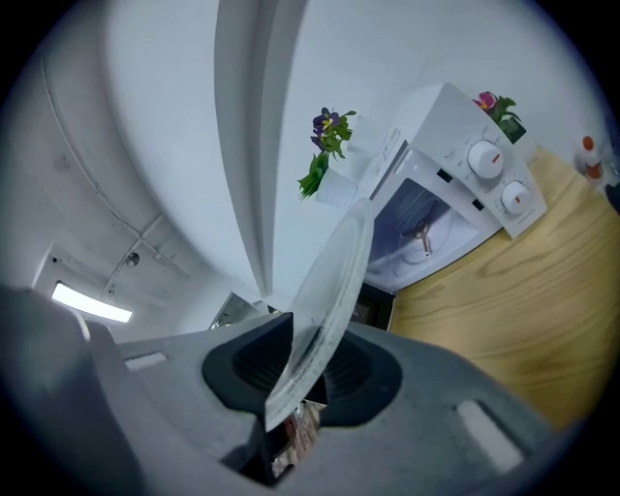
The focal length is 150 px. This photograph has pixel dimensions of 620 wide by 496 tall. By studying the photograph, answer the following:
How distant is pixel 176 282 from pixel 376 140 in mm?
3643

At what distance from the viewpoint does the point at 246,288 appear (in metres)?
2.47

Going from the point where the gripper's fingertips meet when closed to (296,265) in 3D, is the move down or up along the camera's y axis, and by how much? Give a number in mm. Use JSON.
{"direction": "down", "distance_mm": 109}

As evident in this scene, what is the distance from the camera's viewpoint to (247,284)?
2.09 meters

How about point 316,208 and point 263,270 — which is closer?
point 316,208

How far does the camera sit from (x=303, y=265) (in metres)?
1.19

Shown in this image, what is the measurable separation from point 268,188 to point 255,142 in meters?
0.23

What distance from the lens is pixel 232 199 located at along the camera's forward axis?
24.60 inches

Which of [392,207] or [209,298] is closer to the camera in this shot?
[392,207]

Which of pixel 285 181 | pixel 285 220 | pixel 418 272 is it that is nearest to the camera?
pixel 418 272

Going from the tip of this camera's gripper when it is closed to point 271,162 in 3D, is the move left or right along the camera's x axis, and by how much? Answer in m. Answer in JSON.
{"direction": "left", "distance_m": 0.153}

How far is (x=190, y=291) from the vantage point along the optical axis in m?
2.42

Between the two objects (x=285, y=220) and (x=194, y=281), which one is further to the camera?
(x=194, y=281)

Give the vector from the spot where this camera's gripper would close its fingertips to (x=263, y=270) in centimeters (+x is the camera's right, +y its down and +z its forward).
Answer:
(-54.7, 23.7, 161.5)

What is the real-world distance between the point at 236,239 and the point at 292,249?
0.40 m

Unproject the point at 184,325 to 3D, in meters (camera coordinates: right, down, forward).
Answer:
(-2.370, 1.494, 2.106)

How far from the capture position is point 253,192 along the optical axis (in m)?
0.76

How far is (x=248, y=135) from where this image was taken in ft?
1.62

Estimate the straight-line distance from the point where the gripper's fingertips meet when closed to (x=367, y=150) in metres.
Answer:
0.33

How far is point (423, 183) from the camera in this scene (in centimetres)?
17.0

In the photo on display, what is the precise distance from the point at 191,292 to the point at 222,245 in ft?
7.21

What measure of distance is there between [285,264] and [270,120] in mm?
1091

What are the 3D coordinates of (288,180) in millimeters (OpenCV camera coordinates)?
(-92, -295, 619)

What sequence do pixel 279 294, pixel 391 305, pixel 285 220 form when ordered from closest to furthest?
1. pixel 391 305
2. pixel 285 220
3. pixel 279 294

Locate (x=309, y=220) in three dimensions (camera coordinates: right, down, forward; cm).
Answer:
(0.4, -13.9, 76.5)

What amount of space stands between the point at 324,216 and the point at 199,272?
3.11 m

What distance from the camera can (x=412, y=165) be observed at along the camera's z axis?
0.523 feet
